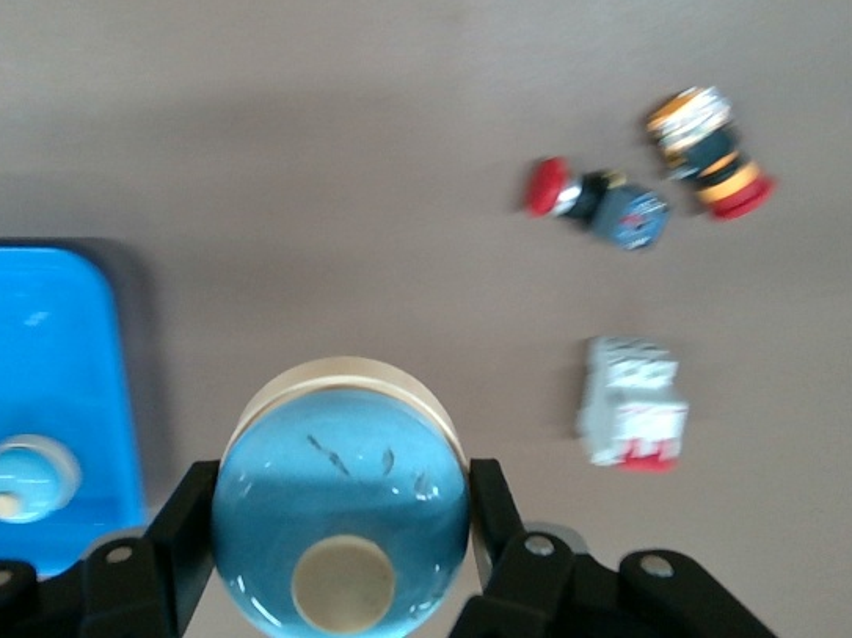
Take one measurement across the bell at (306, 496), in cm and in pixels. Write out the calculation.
Physical size: about 5.5 cm
Endpoints: (214, 496), (468, 496)
Apparent size = 468 - 214 = 254 px
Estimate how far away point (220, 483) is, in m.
0.132
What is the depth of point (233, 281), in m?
0.416
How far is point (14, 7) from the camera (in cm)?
36.6
